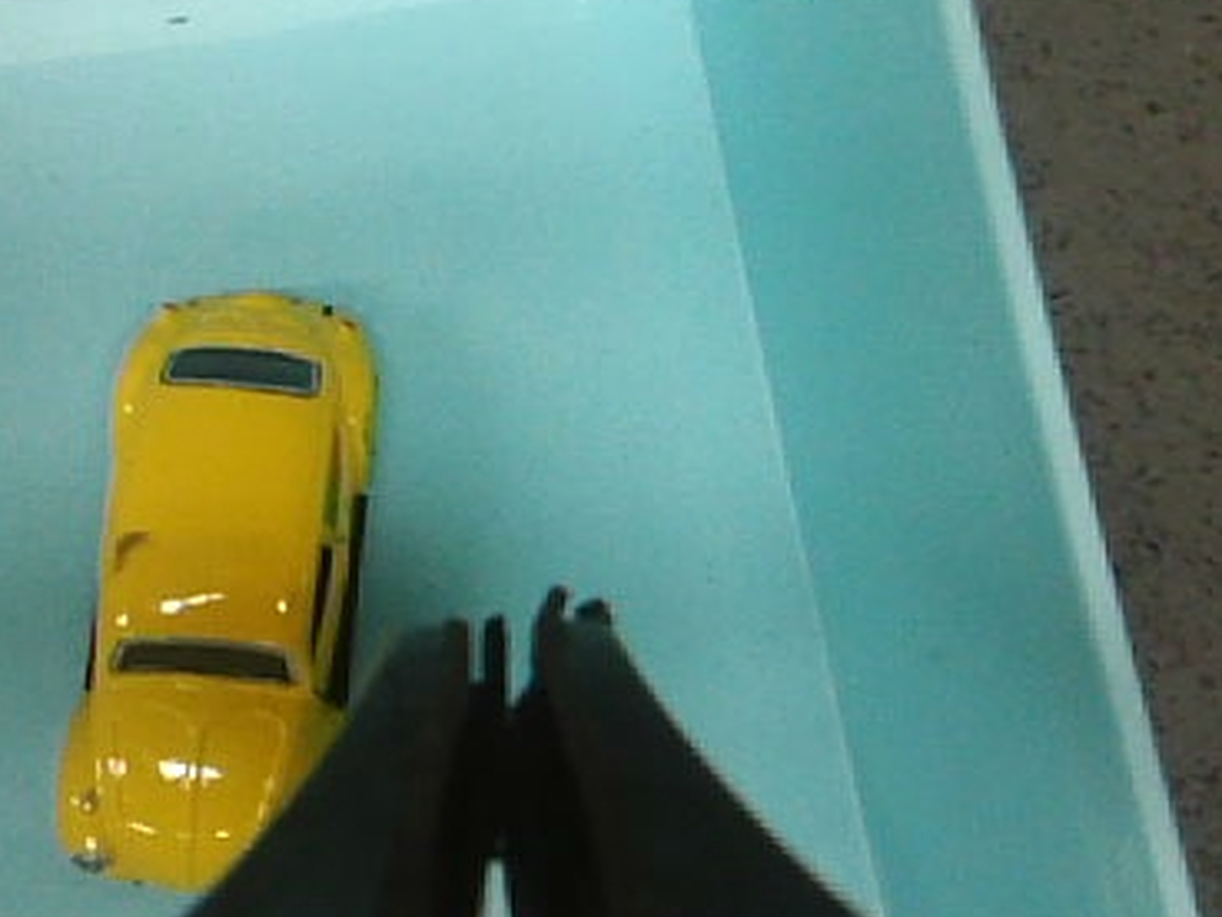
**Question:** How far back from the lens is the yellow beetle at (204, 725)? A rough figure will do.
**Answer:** 27cm

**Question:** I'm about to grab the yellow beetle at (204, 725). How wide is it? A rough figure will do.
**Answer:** 5cm

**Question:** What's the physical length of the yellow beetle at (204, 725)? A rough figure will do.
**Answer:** 10cm

